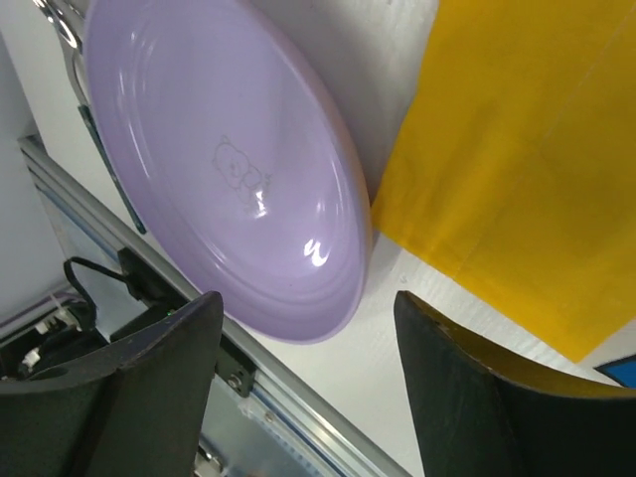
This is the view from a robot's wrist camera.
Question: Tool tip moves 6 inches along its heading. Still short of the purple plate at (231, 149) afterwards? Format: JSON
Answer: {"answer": false}

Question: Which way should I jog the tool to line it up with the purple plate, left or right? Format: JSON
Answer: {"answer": "left"}

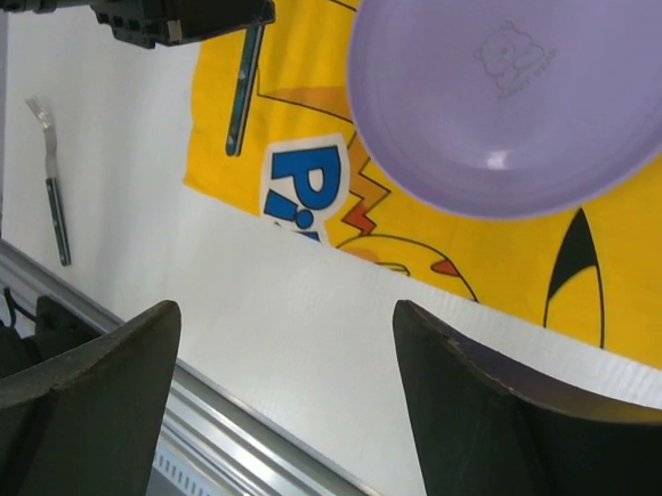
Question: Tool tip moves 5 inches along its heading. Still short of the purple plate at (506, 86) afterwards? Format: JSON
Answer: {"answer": true}

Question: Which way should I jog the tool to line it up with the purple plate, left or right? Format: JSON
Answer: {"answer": "right"}

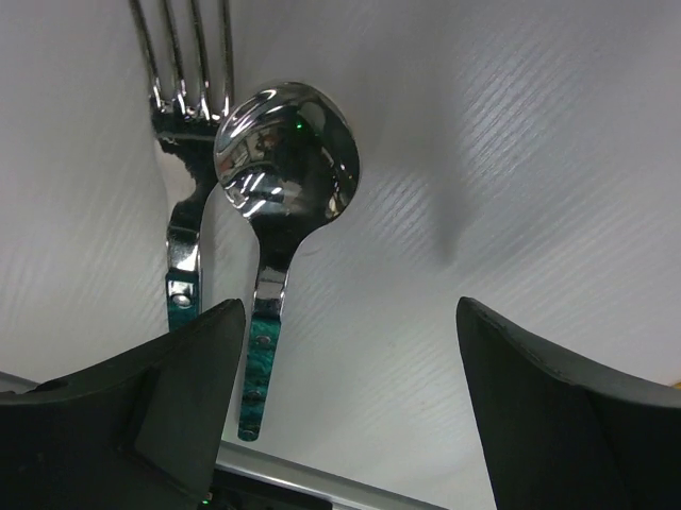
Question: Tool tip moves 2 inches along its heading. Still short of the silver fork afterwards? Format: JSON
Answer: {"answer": false}

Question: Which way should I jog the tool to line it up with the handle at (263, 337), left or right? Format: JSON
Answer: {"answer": "left"}

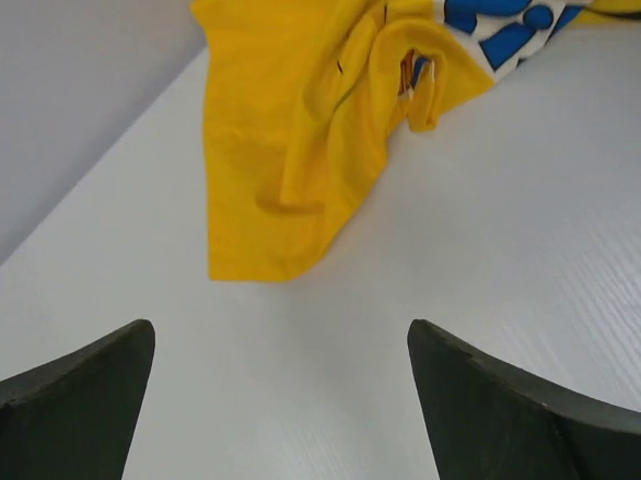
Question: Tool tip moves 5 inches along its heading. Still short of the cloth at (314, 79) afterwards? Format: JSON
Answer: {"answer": true}

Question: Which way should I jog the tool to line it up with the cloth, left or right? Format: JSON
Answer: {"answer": "right"}

